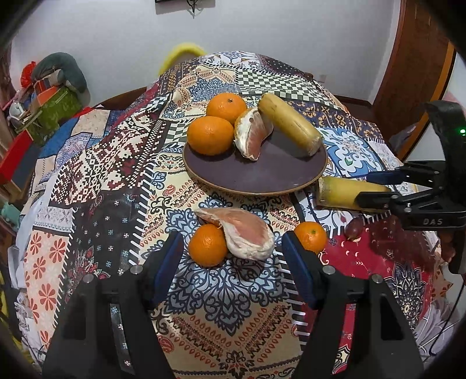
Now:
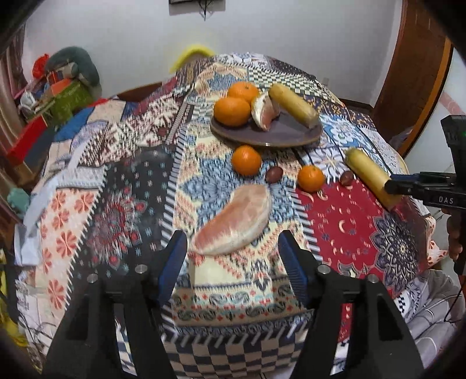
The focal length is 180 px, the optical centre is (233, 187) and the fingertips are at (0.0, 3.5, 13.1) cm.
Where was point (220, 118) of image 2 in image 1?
[195, 146]
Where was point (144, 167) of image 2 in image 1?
[106, 222]
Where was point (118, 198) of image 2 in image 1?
[82, 260]
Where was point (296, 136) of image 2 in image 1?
[293, 173]
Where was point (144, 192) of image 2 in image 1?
[105, 260]
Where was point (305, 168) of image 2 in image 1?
[302, 224]
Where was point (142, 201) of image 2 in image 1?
[104, 272]
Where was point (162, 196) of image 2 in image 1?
[123, 268]
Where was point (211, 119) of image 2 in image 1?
[184, 148]
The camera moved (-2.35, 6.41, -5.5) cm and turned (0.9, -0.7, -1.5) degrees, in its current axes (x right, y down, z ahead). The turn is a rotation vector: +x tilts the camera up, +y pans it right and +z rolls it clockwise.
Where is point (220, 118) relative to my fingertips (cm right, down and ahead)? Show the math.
Same point in image 1: (195, 146)
Lens distortion: too large to triangulate
Estimated depth ≈ 27.7 cm
Right of the camera ≈ -2.2 cm
Down from the camera ≈ -11.3 cm
Offset = (right, down, depth) - fingertips = (-2.2, -11.3, 27.7) - (0.0, 3.5, 13.1) = (-2.2, -14.8, 14.6) cm
Between the fingers? no
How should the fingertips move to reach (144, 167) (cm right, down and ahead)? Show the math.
Same point in image 1: (106, 222)
Lens distortion: too large to triangulate
Estimated depth ≈ 21.2 cm
Right of the camera ≈ -11.5 cm
Down from the camera ≈ -2.6 cm
Offset = (right, down, depth) - fingertips = (-11.5, -2.6, 21.2) - (0.0, 3.5, 13.1) = (-11.5, -6.1, 8.1) cm
Between the fingers? no
